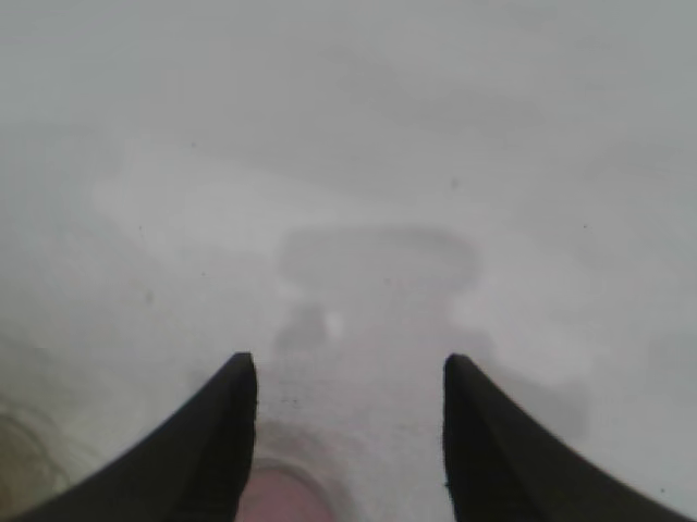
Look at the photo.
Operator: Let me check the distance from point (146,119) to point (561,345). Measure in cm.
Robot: 21.6cm
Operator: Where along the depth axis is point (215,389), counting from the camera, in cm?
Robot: 10.1cm
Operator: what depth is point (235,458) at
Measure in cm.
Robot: 10.3cm
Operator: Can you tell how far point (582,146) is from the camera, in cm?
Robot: 25.3cm
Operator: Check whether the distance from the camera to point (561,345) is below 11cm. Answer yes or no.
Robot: no
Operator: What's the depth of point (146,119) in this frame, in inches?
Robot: 10.6in
